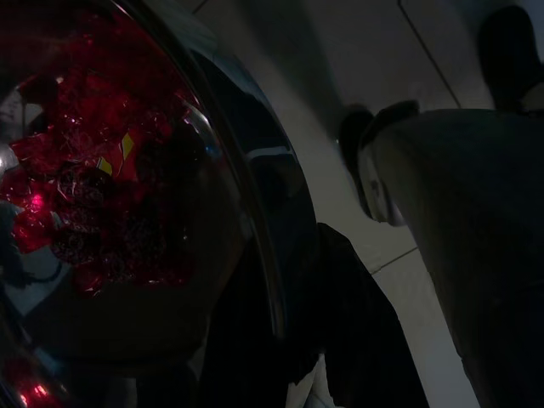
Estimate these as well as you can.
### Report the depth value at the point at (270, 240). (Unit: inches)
It's roughly 2.5 inches from the lens.

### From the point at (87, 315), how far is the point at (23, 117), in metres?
About 0.103 metres apart.

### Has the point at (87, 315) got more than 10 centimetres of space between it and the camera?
yes

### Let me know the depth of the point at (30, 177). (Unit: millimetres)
168 millimetres.

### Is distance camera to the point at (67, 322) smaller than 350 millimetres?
yes

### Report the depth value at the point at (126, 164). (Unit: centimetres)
Approximately 15.8 centimetres.

